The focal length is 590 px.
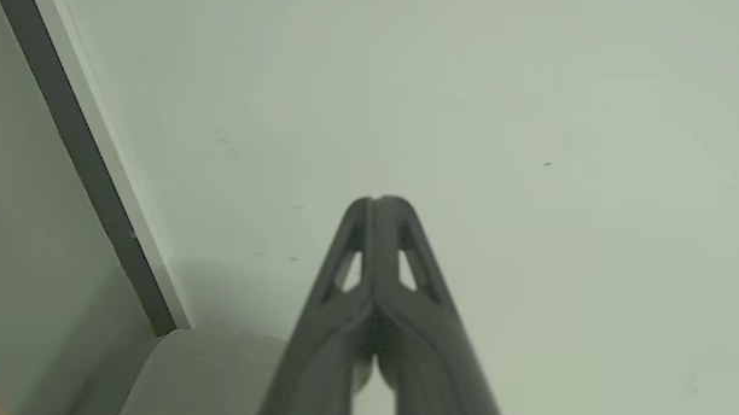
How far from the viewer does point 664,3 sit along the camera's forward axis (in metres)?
0.526

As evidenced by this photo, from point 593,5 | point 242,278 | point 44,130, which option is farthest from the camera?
point 242,278

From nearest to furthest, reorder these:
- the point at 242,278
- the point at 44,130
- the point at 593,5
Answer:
the point at 593,5
the point at 44,130
the point at 242,278

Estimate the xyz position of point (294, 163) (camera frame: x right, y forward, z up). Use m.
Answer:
(-0.086, 0.682, 0.052)

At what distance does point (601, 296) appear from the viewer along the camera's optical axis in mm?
703

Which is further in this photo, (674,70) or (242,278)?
(242,278)

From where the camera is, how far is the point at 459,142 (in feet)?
2.136

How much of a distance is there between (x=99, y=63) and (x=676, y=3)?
583 mm

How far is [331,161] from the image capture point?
0.678 m

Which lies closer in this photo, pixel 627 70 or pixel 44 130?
pixel 627 70

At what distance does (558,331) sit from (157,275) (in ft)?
1.746

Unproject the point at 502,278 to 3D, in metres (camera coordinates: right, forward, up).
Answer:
(0.166, 0.713, -0.087)

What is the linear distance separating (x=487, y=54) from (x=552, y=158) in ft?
0.433

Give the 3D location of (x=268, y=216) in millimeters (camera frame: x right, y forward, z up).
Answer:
(-123, 727, -11)

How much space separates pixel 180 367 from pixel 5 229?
254mm

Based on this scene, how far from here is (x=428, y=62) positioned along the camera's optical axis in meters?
0.607

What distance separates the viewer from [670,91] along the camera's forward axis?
1.844ft

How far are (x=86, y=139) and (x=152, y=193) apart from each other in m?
0.098

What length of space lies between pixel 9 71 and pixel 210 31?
22.6cm

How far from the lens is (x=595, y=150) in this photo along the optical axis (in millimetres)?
608

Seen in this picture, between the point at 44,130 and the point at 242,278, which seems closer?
the point at 44,130

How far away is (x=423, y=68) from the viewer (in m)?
0.612

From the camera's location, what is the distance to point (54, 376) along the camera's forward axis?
2.249 feet
